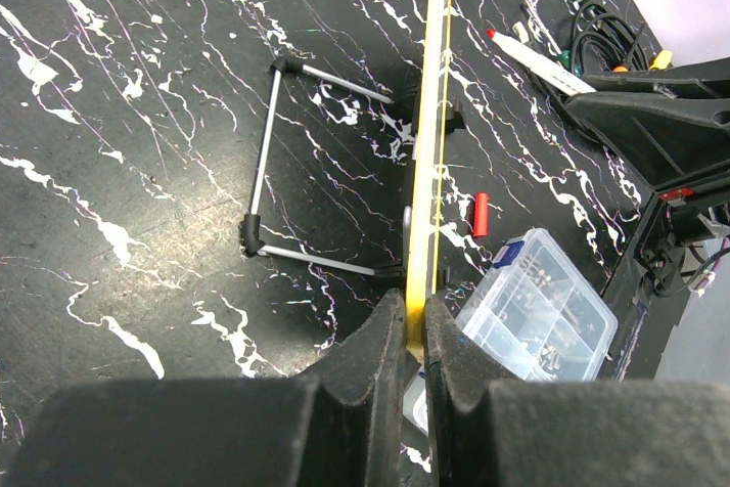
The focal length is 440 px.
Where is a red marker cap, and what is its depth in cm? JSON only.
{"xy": [481, 210], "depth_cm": 41.0}
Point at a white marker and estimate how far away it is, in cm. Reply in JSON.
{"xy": [535, 61], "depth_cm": 24.8}
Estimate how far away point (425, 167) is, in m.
0.14
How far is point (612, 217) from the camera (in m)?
0.53
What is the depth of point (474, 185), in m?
0.42
